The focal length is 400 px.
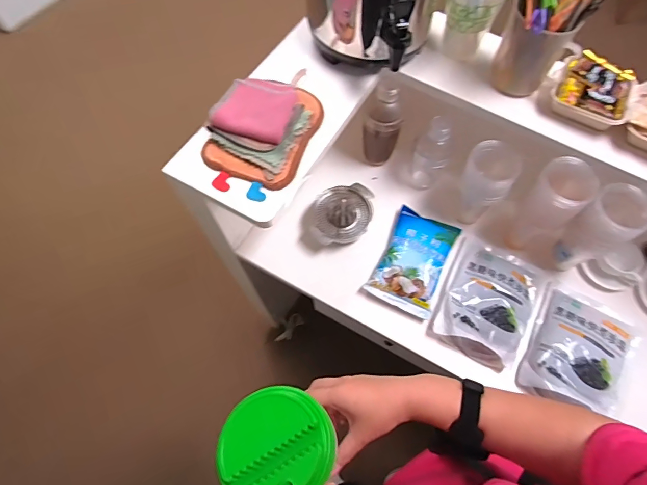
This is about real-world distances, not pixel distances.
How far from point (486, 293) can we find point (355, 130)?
0.47 m

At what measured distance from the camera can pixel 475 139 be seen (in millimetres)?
770

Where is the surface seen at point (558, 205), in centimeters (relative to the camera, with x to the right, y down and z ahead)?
(42.5, -6.8, 68.5)

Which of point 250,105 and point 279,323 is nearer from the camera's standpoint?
point 250,105

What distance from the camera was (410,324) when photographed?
31.65 inches

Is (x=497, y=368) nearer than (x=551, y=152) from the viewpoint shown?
No

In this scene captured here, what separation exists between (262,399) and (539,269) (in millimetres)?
686

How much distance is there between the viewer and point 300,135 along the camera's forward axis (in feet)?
2.24

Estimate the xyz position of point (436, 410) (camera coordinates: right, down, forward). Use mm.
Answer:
(130, 193, 448)

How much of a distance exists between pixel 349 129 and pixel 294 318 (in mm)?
837

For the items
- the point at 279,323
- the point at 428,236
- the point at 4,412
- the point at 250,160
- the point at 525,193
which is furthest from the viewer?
the point at 4,412

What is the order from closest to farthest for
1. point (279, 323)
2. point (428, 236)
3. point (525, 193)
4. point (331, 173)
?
point (525, 193)
point (428, 236)
point (331, 173)
point (279, 323)

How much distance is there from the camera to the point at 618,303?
0.82 metres

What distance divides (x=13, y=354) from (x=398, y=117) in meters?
2.00

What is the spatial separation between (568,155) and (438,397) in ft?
1.64

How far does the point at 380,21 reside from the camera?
0.66m

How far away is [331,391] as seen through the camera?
19.73 inches

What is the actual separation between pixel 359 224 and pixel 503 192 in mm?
308

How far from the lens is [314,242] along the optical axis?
88.3 cm

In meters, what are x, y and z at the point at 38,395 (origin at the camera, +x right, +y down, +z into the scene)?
(-1.271, 0.688, 1.926)

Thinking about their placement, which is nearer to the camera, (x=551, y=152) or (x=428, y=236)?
(x=551, y=152)

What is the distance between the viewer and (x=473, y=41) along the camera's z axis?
0.74 metres

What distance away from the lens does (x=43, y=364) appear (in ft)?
6.44
